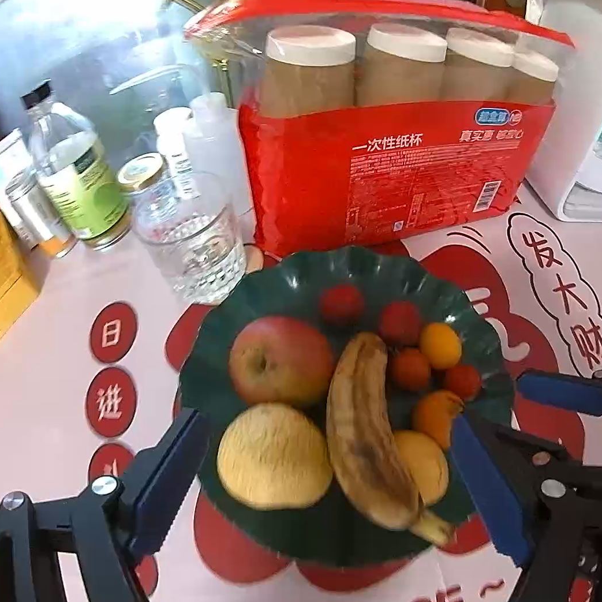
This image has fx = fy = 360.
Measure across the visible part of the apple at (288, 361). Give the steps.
Physical size ≈ 6.6 cm
Edge pixels: (229, 358), (334, 364)
Size in the image = √((334 - 229)² + (364 - 358)²) = 105 px
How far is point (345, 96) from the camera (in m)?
0.18
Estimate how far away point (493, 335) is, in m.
0.25
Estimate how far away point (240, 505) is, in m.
0.20
